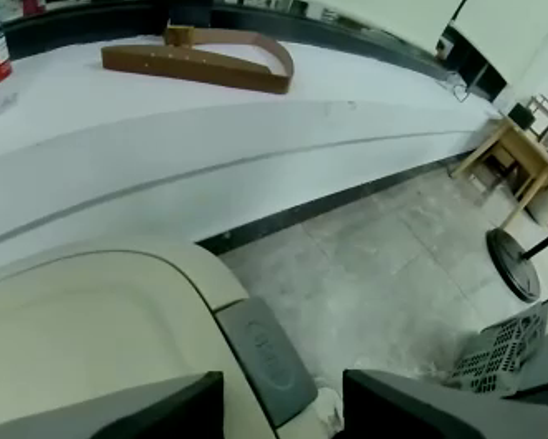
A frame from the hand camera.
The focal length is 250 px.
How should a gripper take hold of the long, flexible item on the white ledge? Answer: Pinch it across its thin edge
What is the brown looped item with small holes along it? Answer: It is a brown belt.
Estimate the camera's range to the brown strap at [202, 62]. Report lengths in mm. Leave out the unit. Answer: 294
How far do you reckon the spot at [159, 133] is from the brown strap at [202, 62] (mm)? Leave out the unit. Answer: 115
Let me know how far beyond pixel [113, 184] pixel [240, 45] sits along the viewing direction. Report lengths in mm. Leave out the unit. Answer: 183
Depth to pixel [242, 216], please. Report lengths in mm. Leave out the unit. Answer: 514
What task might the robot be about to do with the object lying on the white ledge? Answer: Probably picking up the belt
